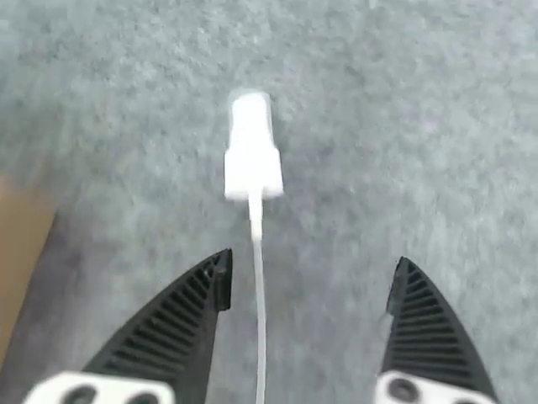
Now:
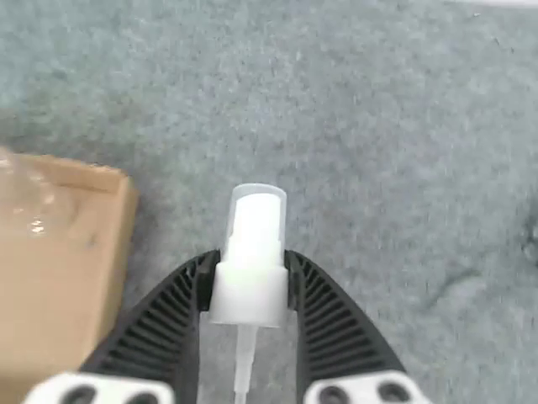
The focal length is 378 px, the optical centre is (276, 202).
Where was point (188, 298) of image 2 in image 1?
on the gripper
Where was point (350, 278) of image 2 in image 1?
hidden
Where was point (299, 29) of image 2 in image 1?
out of view
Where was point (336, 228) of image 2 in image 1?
hidden
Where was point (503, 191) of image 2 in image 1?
out of view
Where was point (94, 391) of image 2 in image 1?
on the gripper
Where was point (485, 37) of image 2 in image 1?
out of view
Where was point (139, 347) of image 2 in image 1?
on the gripper
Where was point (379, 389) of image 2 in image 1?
on the gripper
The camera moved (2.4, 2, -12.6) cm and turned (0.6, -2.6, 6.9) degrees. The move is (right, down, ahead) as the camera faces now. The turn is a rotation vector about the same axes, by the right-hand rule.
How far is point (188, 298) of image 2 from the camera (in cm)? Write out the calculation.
Match in image 1: it moves with the camera, so can't triangulate
Depth ~ 11.0 cm
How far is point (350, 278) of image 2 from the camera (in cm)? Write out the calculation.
Match in image 1: hidden, so can't triangulate
Depth ~ 28.5 cm
